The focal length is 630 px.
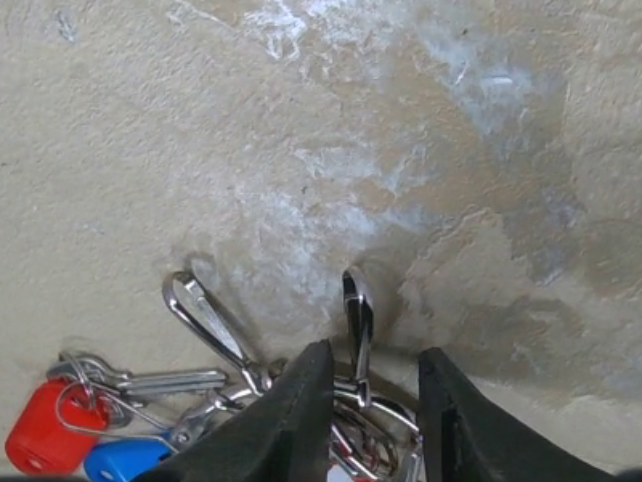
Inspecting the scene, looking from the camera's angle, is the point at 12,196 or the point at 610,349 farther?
the point at 12,196

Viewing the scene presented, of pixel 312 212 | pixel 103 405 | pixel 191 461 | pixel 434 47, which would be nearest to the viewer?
pixel 191 461

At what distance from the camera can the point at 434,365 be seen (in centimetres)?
12.6

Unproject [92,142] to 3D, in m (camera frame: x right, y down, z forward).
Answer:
(-0.050, -0.022, 0.147)

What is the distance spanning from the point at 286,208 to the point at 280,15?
39 mm

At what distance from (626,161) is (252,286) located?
0.09m

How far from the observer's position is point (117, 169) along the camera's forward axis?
148 millimetres

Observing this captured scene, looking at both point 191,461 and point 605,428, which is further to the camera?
point 605,428

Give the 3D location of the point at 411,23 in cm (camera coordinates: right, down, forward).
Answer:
(1.7, -4.0, 11.9)

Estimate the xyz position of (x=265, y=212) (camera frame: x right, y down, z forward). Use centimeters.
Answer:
(-1.2, -0.6, 14.3)

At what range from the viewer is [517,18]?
11.4 centimetres

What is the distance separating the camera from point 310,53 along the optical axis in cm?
12.6

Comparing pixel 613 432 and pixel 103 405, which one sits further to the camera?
pixel 103 405

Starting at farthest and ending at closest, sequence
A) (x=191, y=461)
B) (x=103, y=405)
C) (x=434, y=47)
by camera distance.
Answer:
(x=103, y=405) > (x=434, y=47) > (x=191, y=461)

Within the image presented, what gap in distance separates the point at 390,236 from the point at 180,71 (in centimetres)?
5.5

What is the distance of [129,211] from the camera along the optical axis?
5.98 inches

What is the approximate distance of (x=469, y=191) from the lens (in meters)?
0.13

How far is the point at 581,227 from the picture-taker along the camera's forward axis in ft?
0.41

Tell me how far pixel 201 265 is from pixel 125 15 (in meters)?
0.06

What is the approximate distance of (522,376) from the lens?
144 millimetres

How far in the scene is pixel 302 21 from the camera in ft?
0.41

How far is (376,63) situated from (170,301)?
0.08 metres
